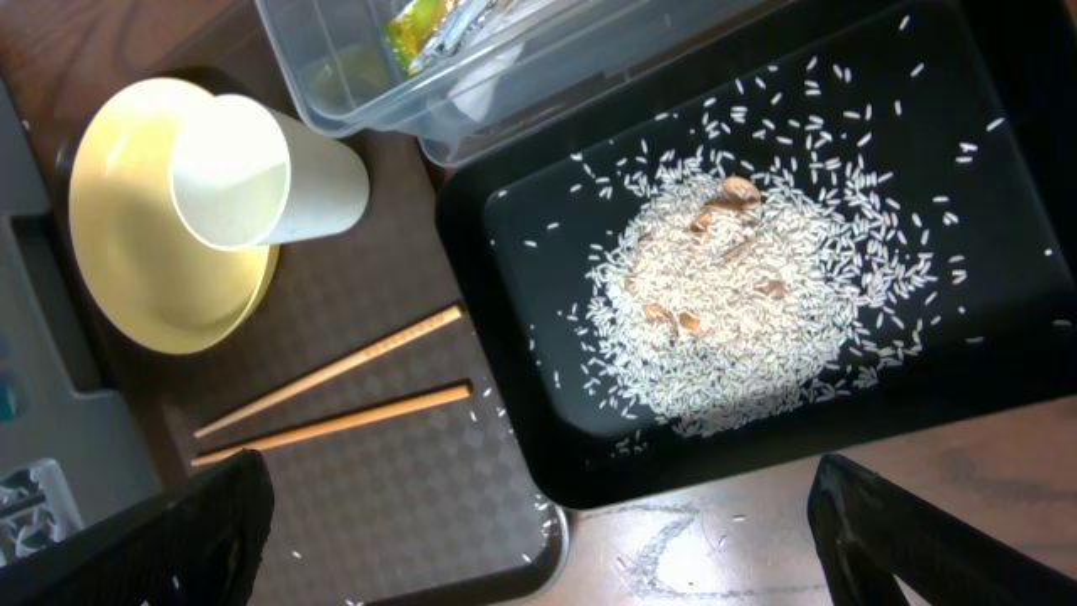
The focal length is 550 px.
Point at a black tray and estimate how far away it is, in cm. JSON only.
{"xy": [997, 53], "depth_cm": 23.3}
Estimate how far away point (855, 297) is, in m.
0.262
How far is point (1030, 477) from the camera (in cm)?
25.0
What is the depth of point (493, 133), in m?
0.307
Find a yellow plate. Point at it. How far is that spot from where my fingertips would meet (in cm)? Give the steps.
Where the fingertips would meet: at (532, 501), depth: about 9.5 cm
Yellow plate: at (177, 292), depth: about 39.2 cm
Forward = object depth - fingertip depth = 39.2 - 9.5 = 29.7 cm
Right of the fingertips: about -25.7 cm
Down from the fingertips: about -4.1 cm
Total distance = sqrt(forward^2 + right^2 + down^2) = sqrt(29.7^2 + (-25.7)^2 + (-4.1)^2) = 39.5 cm
